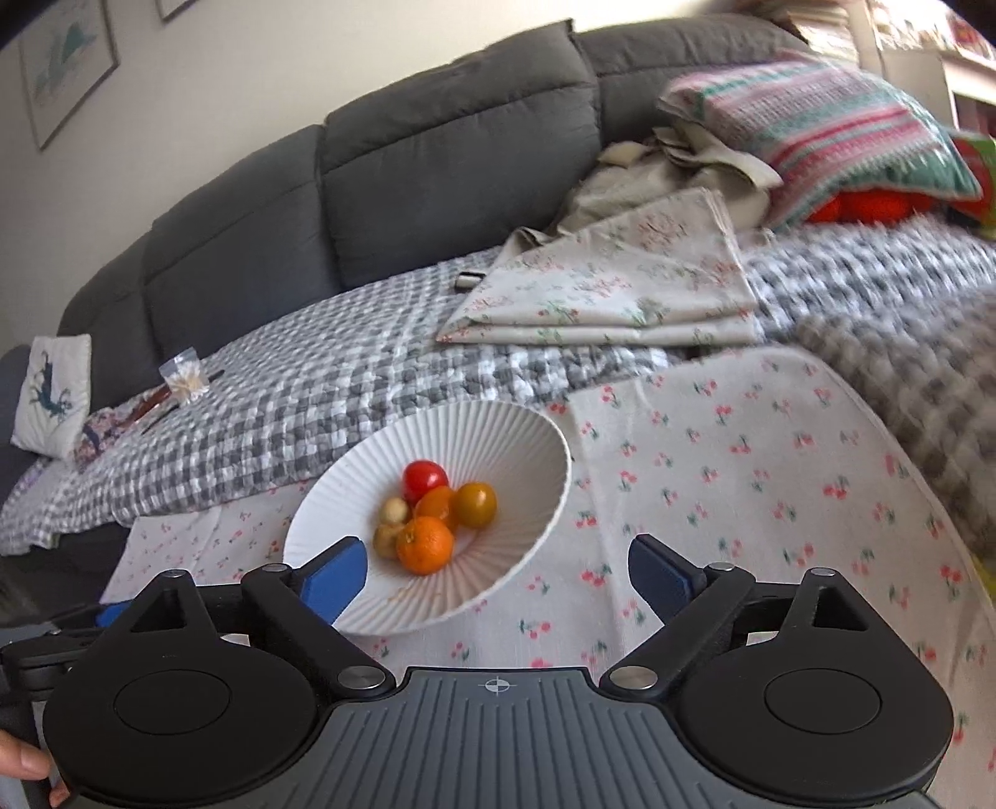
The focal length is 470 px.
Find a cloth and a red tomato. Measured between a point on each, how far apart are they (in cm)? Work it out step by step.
Cloth: at (752, 459), depth ≈ 27.6 cm
Red tomato: at (423, 476), depth ≈ 34.1 cm
Offset in the image plane ≈ 22.4 cm
Depth offset = 34.1 − 27.6 = 6.5 cm
Distance = √(offset in the image plane² + depth offset²) = √(22.4² + 6.5²) = 23.3 cm
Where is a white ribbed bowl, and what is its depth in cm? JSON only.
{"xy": [503, 445], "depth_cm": 35.5}
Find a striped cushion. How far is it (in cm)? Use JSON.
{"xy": [828, 124], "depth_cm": 35.4}
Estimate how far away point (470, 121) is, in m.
0.74
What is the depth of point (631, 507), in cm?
29.6
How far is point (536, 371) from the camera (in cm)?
41.4
